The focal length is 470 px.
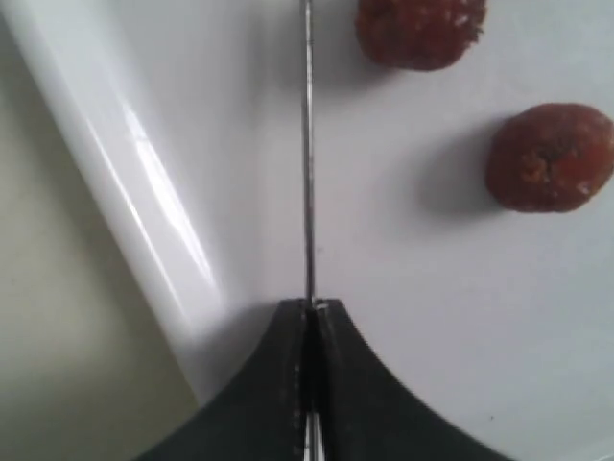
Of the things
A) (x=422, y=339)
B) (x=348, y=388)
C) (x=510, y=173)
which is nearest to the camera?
(x=348, y=388)

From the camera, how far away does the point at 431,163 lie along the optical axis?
118 mm

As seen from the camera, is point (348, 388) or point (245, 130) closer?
point (348, 388)

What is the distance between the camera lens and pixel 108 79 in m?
0.110

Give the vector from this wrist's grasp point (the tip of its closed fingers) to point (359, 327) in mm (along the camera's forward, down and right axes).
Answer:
(5, -1, 13)

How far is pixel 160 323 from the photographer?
11.9 cm

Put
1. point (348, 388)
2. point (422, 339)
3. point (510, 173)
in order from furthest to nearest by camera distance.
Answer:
point (422, 339)
point (510, 173)
point (348, 388)

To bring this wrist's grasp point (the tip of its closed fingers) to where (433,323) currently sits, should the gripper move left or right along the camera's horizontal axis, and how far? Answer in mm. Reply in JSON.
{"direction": "right", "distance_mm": 32}

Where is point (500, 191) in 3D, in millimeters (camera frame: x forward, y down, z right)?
(109, -4, 45)

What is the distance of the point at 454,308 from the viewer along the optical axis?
0.124m

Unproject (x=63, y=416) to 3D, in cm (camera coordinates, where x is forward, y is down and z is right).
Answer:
(12.7, 5.5, -6.4)

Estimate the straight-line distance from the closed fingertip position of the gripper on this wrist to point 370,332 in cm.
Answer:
1.7

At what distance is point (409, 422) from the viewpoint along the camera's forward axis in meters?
0.067

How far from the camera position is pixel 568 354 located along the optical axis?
128 millimetres

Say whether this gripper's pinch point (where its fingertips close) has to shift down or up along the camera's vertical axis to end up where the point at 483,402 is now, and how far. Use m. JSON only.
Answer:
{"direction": "down", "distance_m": 0.021}

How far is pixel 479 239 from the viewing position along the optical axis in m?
0.121

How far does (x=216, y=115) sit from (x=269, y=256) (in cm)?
3.7

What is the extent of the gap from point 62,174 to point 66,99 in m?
0.019

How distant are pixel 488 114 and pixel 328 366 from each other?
72mm

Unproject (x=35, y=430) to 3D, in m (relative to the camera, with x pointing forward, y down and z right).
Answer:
(0.127, 0.059, -0.072)

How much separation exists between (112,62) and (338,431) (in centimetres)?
9.3

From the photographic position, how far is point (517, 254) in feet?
0.401

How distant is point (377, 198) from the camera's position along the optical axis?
0.119 metres

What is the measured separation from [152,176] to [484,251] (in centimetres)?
8.5

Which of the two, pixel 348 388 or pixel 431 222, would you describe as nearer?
pixel 348 388

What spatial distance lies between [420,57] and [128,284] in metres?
0.088
